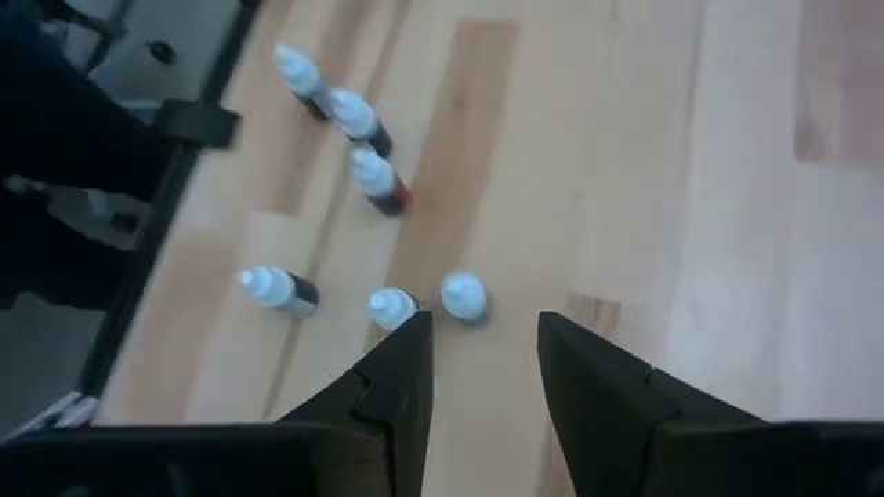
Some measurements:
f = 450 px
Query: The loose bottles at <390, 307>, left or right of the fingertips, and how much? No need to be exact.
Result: 0.03 meters to the left
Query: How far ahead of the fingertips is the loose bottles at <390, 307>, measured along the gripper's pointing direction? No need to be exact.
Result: 0.06 meters
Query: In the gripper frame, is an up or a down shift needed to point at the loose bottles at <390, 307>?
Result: down
